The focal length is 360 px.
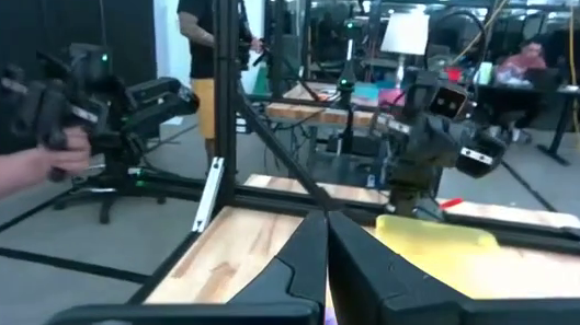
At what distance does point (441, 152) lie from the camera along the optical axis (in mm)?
489

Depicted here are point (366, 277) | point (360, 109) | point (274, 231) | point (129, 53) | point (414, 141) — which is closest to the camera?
point (366, 277)

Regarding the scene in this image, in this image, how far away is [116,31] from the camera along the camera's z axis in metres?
3.129

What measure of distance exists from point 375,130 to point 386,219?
17.4 centimetres

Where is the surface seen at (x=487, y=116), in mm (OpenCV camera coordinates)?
(2362, -551, 4220)

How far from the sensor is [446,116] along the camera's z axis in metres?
0.514

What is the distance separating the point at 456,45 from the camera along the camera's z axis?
4.435 m

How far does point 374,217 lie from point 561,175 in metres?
3.587

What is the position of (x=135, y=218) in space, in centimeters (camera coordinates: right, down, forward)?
(-99.6, 36.1, 232.3)

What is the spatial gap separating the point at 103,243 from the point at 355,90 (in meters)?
1.687

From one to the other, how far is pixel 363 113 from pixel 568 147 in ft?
13.147

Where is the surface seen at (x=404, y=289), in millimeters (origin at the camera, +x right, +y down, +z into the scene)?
(20, 22, 61)

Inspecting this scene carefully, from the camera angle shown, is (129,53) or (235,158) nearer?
(235,158)

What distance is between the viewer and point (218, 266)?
561 millimetres

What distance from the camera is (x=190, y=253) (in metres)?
0.588

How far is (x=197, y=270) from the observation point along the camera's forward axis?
54.9 centimetres

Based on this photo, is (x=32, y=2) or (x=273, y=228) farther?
(x=32, y=2)

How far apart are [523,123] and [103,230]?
4.455 m

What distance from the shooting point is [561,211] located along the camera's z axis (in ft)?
8.617

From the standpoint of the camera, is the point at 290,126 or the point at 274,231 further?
the point at 290,126

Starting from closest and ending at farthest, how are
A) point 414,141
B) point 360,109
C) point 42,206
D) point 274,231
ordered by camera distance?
point 414,141, point 274,231, point 360,109, point 42,206

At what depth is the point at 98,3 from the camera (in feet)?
9.748

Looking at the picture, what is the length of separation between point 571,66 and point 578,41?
0.904 ft
